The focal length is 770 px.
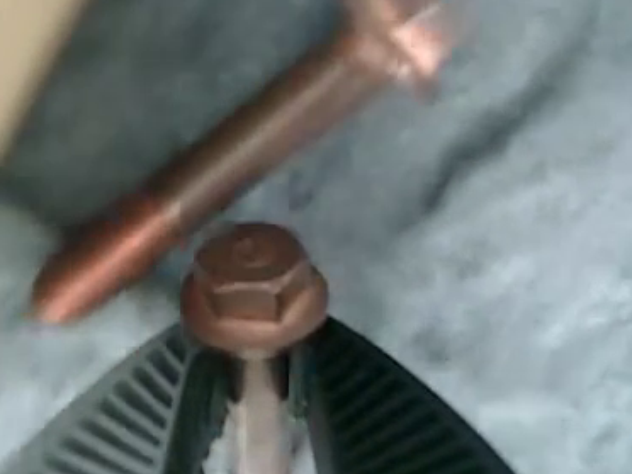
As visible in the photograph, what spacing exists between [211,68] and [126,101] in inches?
0.60

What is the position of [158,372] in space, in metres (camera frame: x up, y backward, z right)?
(-0.020, -0.110, -0.023)

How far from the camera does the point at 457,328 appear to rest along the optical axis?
0.146 m

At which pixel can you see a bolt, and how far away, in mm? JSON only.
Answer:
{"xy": [255, 284], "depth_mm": 106}

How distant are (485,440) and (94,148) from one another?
79 millimetres

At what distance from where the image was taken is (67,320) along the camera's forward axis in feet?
0.441

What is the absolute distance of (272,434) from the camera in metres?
0.130

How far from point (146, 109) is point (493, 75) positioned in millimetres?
58

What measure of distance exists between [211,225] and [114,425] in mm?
45

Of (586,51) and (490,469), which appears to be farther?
(586,51)

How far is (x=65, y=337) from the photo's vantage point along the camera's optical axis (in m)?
0.141

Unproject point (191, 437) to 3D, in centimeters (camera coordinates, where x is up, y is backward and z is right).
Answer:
(-2.7, -10.3, -1.7)

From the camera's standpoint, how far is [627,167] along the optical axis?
136 mm

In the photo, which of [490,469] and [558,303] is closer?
[490,469]

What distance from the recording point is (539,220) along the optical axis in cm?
13.9

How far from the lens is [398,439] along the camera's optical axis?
9.8 cm

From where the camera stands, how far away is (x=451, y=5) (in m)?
0.123
